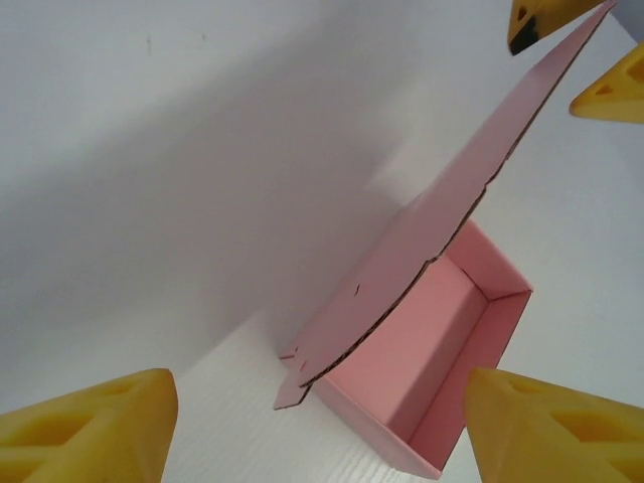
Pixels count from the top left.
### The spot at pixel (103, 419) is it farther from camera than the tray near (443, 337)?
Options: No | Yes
No

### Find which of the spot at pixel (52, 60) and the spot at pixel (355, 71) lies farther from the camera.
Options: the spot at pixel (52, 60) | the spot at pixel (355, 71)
the spot at pixel (355, 71)

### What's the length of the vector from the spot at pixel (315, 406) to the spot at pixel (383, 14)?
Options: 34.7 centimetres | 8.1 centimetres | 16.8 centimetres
34.7 centimetres

